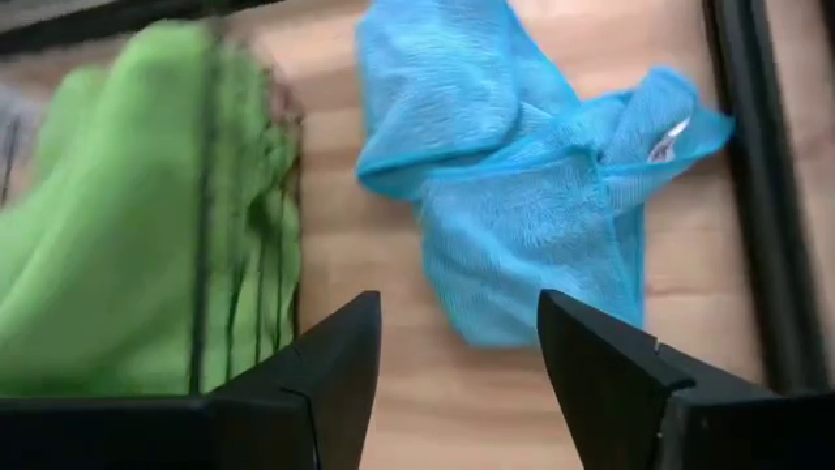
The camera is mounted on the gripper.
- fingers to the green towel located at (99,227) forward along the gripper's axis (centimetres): 7.1
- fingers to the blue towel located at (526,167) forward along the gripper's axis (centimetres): 13.8
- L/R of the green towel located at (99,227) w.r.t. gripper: left
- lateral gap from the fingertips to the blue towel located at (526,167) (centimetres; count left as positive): -4.6
